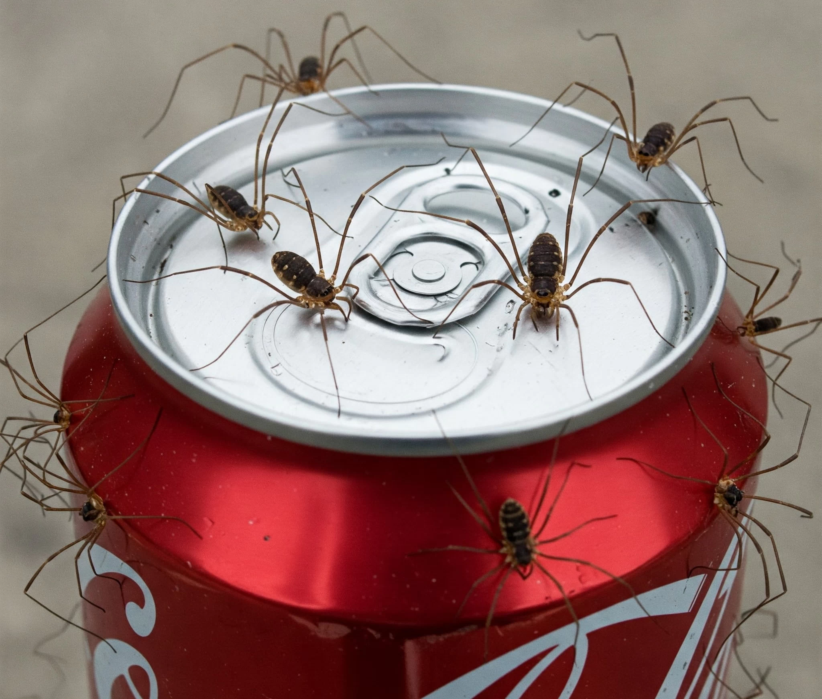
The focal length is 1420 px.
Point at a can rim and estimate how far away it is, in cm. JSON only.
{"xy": [407, 443], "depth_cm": 10.9}
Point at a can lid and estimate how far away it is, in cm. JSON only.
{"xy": [423, 276], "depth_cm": 13.1}
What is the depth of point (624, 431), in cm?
11.6
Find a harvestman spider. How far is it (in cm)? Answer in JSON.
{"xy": [544, 263], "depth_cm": 12.6}
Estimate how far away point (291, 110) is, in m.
0.149
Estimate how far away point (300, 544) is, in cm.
11.3
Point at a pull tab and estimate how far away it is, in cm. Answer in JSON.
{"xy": [446, 248], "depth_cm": 13.6}
